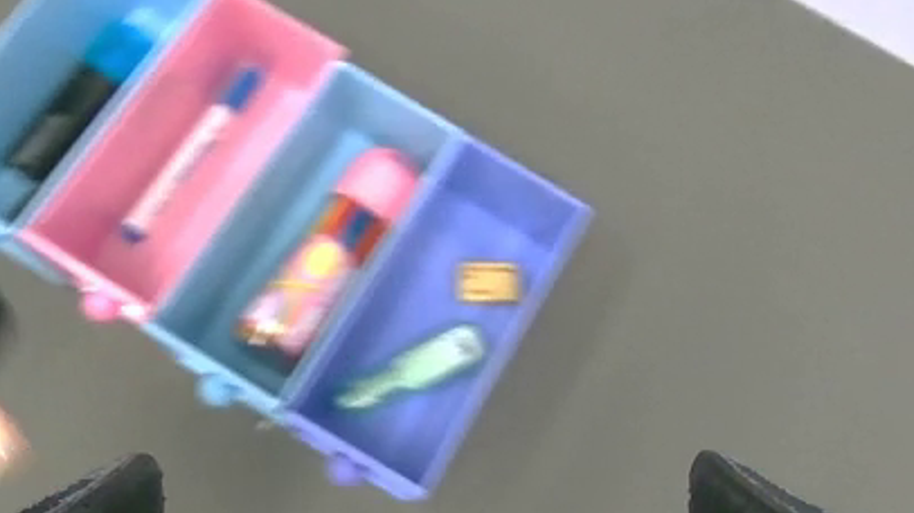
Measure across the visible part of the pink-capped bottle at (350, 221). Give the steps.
Real span ≈ 12.9 cm
Edge pixels: (262, 348), (399, 153)
Apparent span = √((399 − 262)² + (348 − 153)²) = 238 px
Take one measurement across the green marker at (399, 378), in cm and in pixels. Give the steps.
Real span ≈ 8.4 cm
Edge pixels: (341, 408), (482, 337)
Apparent span = √((482 − 341)² + (408 − 337)²) = 158 px
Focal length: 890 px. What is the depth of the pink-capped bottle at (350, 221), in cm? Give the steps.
Distance = focal length × real span / apparent span = 890 × 12.9 / 238 = 48.2 cm
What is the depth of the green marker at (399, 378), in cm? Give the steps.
Distance = focal length × real span / apparent span = 890 × 8.4 / 158 = 47.3 cm
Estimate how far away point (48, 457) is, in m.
0.464
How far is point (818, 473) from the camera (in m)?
0.496
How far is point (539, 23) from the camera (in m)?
0.545
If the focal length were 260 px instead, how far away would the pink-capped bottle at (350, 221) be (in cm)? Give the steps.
Distance = focal length × real span / apparent span = 260 × 12.9 / 238 = 14.1 cm
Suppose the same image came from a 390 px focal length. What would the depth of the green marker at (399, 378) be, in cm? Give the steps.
Distance = focal length × real span / apparent span = 390 × 8.4 / 158 = 20.7 cm
